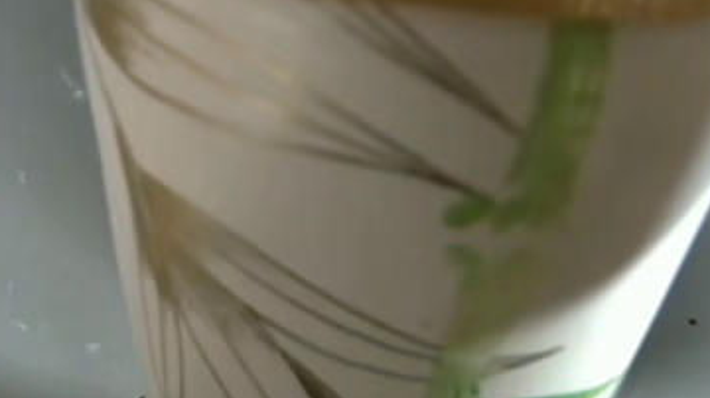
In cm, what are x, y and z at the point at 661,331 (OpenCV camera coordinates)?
(4.2, 1.8, 8.8)

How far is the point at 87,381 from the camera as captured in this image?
11.5 centimetres

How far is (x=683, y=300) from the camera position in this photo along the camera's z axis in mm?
85

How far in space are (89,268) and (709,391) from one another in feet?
0.311

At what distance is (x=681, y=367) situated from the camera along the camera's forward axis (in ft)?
0.292

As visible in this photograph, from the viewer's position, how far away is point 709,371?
0.088 m

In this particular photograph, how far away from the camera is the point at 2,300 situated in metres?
0.110

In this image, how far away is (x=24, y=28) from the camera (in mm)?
87

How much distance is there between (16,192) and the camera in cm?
9.9

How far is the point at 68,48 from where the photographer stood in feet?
0.285

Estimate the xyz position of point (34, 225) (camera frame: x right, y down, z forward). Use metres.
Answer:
(-0.051, 0.004, 0.102)

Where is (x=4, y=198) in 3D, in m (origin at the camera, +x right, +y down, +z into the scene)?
(-0.055, 0.000, 0.100)

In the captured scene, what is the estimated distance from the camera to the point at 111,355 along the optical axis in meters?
0.111
